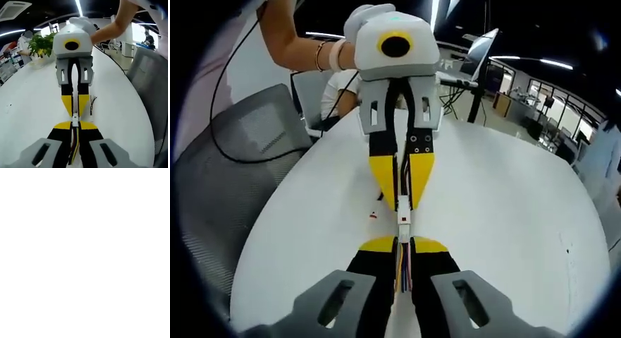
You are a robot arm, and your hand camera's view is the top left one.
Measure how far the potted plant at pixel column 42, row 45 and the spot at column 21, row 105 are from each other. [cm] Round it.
distance from the potted plant at pixel column 42, row 45 to the spot at column 21, row 105 is roughly 52 cm

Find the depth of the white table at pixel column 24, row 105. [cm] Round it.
The white table at pixel column 24, row 105 is at a depth of 23 cm.

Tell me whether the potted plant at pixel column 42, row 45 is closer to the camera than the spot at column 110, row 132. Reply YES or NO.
NO.

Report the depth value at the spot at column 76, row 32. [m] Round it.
The spot at column 76, row 32 is at a depth of 0.10 m.

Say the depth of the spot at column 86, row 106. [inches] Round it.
The range from the camera to the spot at column 86, row 106 is 9 in.

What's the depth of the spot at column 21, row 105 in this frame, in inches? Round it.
The camera sees the spot at column 21, row 105 at a depth of 9 in.

